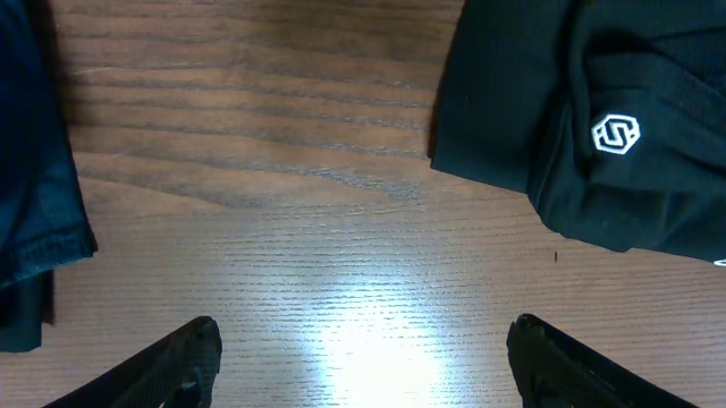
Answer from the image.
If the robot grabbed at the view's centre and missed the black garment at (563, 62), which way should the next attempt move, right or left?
right
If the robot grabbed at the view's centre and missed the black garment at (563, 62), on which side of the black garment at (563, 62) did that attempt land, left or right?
left
